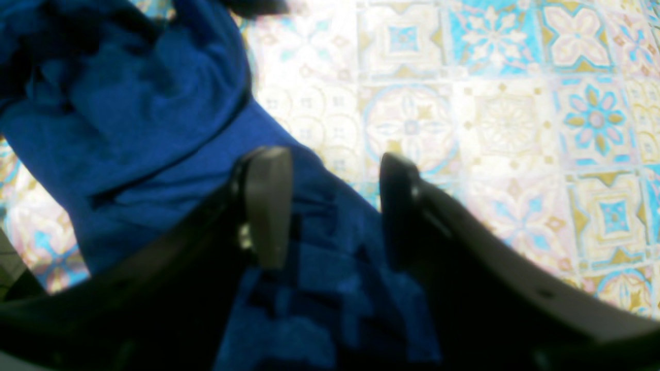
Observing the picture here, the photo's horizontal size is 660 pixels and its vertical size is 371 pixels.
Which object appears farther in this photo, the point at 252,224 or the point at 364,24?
the point at 364,24

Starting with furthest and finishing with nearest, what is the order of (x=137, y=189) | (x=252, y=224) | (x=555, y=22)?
(x=555, y=22)
(x=137, y=189)
(x=252, y=224)

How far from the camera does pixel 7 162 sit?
0.714 ft

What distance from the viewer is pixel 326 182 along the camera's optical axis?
22.2 cm

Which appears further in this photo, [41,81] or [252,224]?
[41,81]

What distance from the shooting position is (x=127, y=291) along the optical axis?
0.053 m

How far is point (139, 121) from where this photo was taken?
22.2cm

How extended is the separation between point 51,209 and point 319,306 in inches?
8.60

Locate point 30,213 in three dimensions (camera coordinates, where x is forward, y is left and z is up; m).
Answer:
(0.214, 0.230, -0.021)

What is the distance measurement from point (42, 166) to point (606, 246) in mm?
464

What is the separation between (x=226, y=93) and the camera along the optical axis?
232mm

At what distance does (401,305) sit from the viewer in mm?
192

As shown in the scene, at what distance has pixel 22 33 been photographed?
0.226m

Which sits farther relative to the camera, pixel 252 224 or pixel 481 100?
pixel 481 100

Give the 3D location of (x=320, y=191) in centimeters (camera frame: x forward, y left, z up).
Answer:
(21.4, 0.7, -0.5)

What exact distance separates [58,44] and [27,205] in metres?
0.133

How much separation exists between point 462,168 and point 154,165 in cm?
24.6

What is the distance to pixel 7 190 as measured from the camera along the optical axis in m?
0.214

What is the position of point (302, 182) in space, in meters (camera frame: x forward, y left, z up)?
(0.213, 0.020, 0.003)

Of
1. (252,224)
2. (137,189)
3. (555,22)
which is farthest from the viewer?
(555,22)

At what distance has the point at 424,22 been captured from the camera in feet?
0.875

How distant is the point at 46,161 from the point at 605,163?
1.541ft
